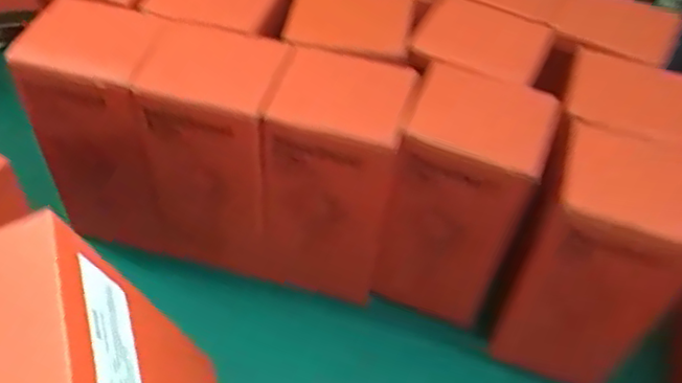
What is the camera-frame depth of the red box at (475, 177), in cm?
48.0
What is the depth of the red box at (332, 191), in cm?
48.9
